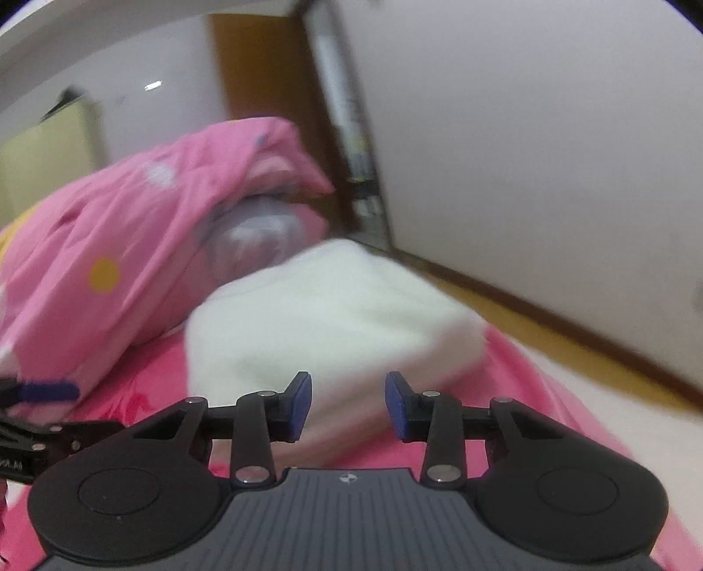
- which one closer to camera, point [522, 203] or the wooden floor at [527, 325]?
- Point [522, 203], it seems.
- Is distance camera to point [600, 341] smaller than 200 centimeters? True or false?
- True.
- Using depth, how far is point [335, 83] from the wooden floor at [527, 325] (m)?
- About 2.475 meters.
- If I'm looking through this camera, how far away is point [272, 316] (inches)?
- Its depth is about 10.0 inches.
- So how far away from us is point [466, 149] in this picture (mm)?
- Roughly 1075 millimeters from the viewpoint.
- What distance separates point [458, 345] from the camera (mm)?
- Somewhere near 237 millimeters.
